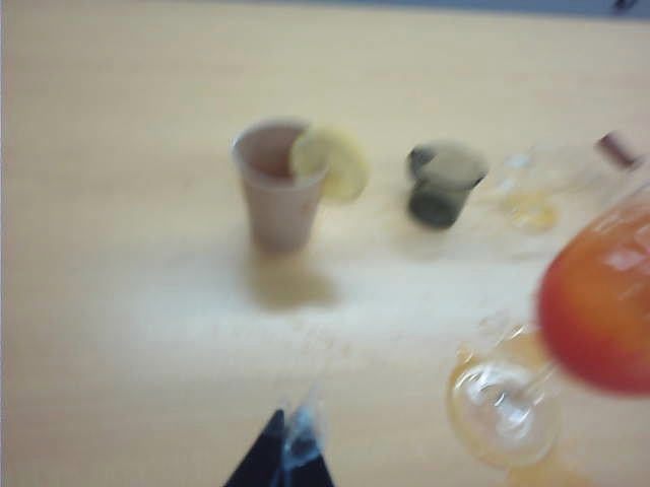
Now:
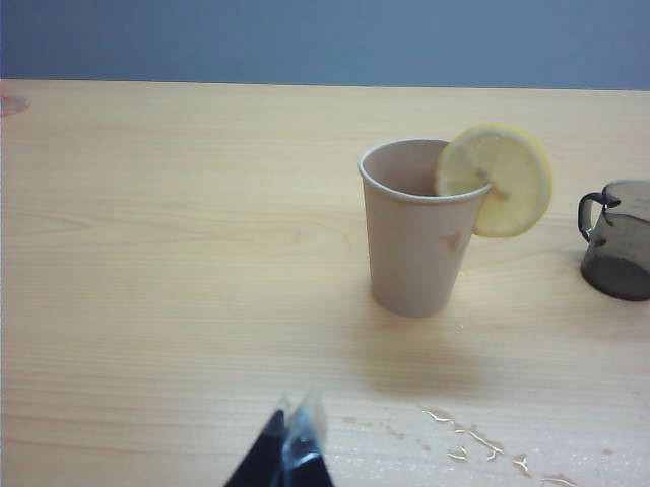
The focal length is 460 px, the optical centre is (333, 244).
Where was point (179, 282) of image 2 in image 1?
[93, 236]
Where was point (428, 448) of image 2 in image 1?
[291, 345]
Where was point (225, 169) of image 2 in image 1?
[112, 109]
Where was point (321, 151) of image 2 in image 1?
[203, 84]
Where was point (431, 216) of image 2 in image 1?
[287, 195]
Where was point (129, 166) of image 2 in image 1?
[13, 110]
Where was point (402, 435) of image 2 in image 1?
[275, 339]
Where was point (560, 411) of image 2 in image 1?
[375, 310]
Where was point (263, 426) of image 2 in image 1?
[180, 345]
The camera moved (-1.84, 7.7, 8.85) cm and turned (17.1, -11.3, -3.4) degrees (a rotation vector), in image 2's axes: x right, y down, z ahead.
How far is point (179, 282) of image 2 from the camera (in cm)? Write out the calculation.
Same point in image 1: (93, 236)
Lens distortion: small
With the camera's turn undone = (93, 236) rotated by (-17.1, 11.3, 3.4) degrees = (190, 361)
Shift in y = 361 − 282 = 79 px
Pixels from centre = 361 − 244 = 117 px
Depth = (focal length × move down − pixels from centre × move ahead) / shift = (460 × 7.7 − 117 × 8.85) / 79 = (3542 − 1035.45) / 79 = 2506.55 / 79 = 31.7 cm
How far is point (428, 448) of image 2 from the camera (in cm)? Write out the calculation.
Same point in image 1: (291, 345)
Lens distortion: small
With the camera's turn undone = (291, 345) rotated by (-17.1, 11.3, 3.4) degrees = (372, 504)
Shift in x = 372 − 428 = -56 px
Pixels from centre = 372 − 333 = 39 px
Depth = (focal length × move right − pixels from centre × move ahead) / shift = (460 × (-1.84) − 39 × 8.85) / (-56) = (-846.4 − 345.15) / (-56) = -1191.55 / (-56) = 21.3 cm
